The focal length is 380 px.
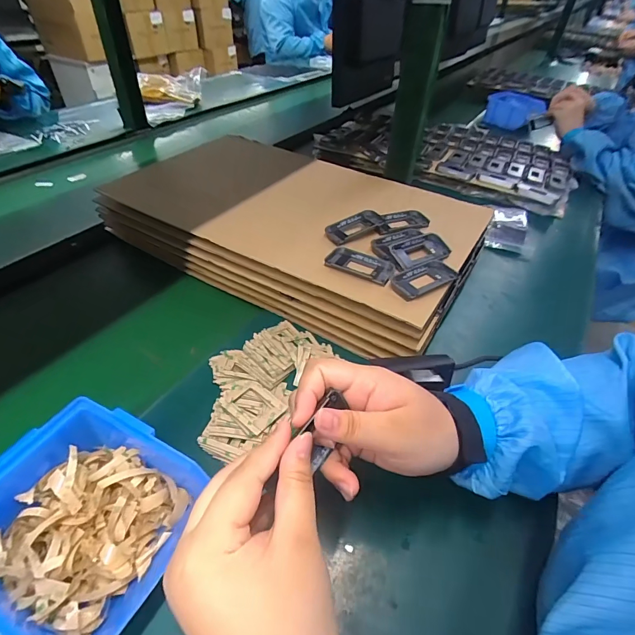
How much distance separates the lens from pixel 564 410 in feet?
0.970

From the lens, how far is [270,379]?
38.9 centimetres

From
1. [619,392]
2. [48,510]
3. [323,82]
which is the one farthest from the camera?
[323,82]

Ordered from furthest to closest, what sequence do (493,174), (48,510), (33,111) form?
1. (33,111)
2. (493,174)
3. (48,510)

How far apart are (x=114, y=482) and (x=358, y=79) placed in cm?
106.8

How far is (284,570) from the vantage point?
0.582 ft

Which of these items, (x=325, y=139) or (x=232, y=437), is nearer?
(x=232, y=437)

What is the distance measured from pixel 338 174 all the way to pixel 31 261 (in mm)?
465

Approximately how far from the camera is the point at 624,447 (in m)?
0.295

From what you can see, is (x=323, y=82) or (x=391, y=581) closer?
(x=391, y=581)

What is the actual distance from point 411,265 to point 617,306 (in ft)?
2.588

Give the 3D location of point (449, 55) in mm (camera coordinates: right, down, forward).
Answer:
(507, -1007, 1449)

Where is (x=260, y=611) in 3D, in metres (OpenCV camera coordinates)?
(-0.025, 0.127, 0.163)

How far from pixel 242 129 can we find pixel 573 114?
86.2 cm

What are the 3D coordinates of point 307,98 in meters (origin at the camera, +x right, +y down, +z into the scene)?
(-0.034, -0.721, 1.245)

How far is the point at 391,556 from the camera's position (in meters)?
0.291

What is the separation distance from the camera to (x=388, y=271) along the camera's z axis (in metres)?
0.423

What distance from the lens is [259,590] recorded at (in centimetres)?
16.8

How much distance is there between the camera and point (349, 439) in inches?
9.33

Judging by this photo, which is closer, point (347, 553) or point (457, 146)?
point (347, 553)

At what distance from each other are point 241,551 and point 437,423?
14.3 cm

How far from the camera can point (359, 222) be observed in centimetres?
49.3

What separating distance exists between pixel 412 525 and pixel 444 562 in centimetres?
3.4
